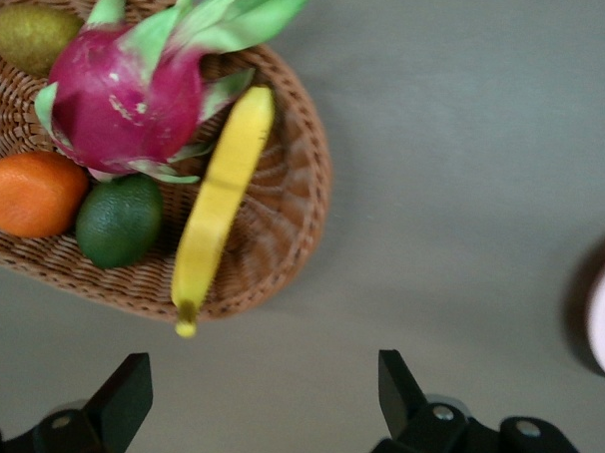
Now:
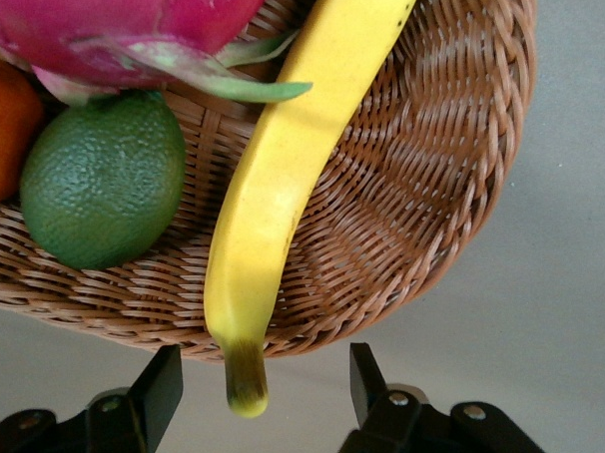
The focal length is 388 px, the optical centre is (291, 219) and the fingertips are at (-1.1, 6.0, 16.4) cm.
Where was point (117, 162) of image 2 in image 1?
[124, 209]
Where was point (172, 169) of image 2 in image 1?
[153, 212]
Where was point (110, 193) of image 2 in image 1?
[121, 224]
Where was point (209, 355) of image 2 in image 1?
[173, 318]
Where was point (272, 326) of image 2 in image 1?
[209, 300]
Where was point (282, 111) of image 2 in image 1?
[208, 181]
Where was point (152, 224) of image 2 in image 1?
[143, 241]
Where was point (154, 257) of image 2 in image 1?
[147, 264]
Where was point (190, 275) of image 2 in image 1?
[167, 274]
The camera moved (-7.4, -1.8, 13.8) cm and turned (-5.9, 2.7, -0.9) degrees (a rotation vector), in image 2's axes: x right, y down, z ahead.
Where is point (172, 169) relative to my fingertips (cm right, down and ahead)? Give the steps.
In image 1: (153, 212)
Lens distortion: small
Corrected for the turn = (153, 212) rotated by (5.9, -2.7, 0.9) degrees = (131, 169)
Disparity in x = 131 - 172 = -41 px
Pixels from centre = 131 - 291 = -160 px
Depth = (focal length * move right - pixels from centre * move ahead) / disparity = (388 * (-7.4) - (-160) * 13.8) / (-41) = (-2871.2 - (-2208)) / (-41) = -663.2 / (-41) = 16.2 cm
Right of the camera = (x - centre x) * depth / focal length = (172 - 291) * 16.2 / 388 = -5.0 cm
Down from the camera = (y - centre y) * depth / focal length = (169 - 219) * 16.2 / 388 = -2.1 cm
Offset = (right, down, depth) - fingertips = (-5.0, -2.1, 16.2) - (-1.1, 6.0, 16.4) = (-3.9, -8.1, -0.2) cm
Between the fingers? no
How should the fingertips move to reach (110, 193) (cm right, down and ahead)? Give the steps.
In image 1: (121, 224)
Lens distortion: small, but the point shifts too little to triangulate reliably
Depth ~ 14.7 cm
Right of the camera = (x - centre x) * depth / focal length = (110 - 291) * 14.7 / 388 = -6.9 cm
Down from the camera = (y - centre y) * depth / focal length = (193 - 219) * 14.7 / 388 = -1.0 cm
Offset = (right, down, depth) - fingertips = (-6.9, -1.0, 14.7) - (-1.1, 6.0, 16.4) = (-5.8, -7.0, -1.7) cm
Between the fingers? no
